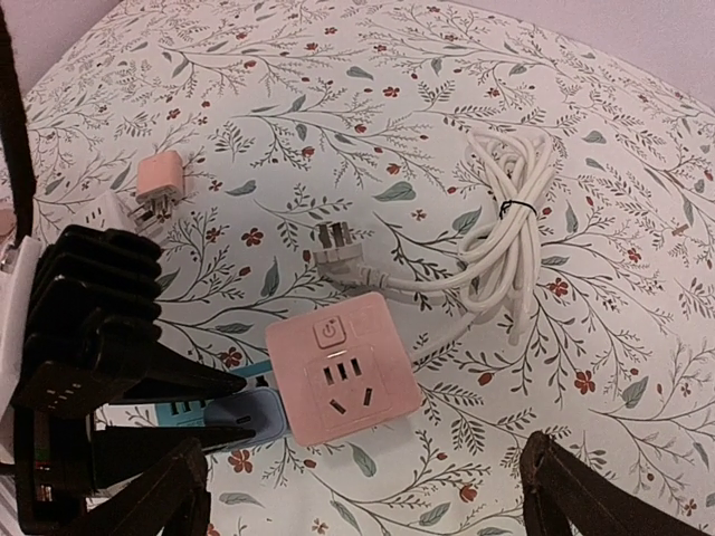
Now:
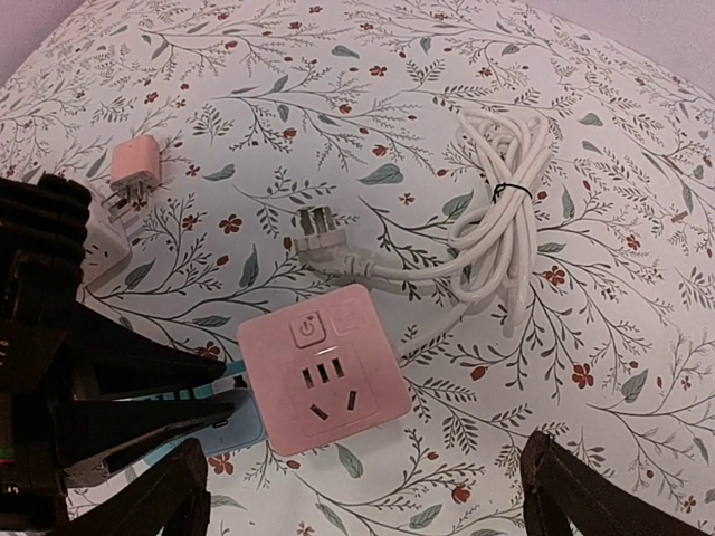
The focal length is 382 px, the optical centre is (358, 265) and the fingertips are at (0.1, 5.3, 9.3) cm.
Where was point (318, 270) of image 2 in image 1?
[336, 281]
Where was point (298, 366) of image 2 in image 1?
[320, 365]
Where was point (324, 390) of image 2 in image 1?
[343, 387]
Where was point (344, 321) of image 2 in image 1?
[363, 325]
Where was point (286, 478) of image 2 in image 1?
[303, 476]
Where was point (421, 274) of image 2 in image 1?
[432, 285]
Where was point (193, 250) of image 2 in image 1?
[217, 261]
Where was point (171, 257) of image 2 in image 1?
[195, 267]
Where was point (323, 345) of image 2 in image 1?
[343, 346]
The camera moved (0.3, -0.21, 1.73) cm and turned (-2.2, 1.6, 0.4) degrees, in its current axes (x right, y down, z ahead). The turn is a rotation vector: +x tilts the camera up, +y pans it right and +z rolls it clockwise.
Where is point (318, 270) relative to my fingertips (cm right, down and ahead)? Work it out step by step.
Match in image 1: (336, 281)
Lens distortion: small
With the camera's turn undone = (336, 281) rotated by (2.2, -1.6, -0.4) degrees = (325, 267)
Parallax in x = 325 − 318 = 7 px, too small to triangulate
Depth ≈ 25.0 cm
Right of the camera = (x − centre x) × depth ÷ focal length = (318 − 358) × 25.0 ÷ 382 = -2.6 cm
Down from the camera = (y − centre y) × depth ÷ focal length = (270 − 265) × 25.0 ÷ 382 = 0.3 cm
From the fingertips = (right, down, depth) − fingertips = (-2.6, 0.3, 25.0) − (0.1, 5.3, 9.3) = (-2.7, -5.0, 15.7) cm
Between the fingers? no
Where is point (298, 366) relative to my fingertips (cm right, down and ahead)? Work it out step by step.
Match in image 1: (320, 365)
Lens distortion: small
With the camera's turn undone = (320, 365) rotated by (2.2, -1.6, -0.4) degrees = (310, 350)
Parallax in y = 350 − 366 = -16 px
Pixels from centre = 350 − 265 = 85 px
Depth = (focal length × move down − pixels from centre × move ahead) ÷ parallax = (382 × (-0.21) − 85 × 1.73) ÷ (-16) = (-80.22 − 147.05) ÷ (-16) = -227.27 ÷ (-16) = 14.2 cm
Right of the camera ≈ -2.3 cm
Down from the camera ≈ 3.9 cm
From the fingertips = (right, down, depth) − fingertips = (-2.3, 3.9, 14.2) − (0.1, 5.3, 9.3) = (-2.4, -1.4, 4.9) cm
Between the fingers? no
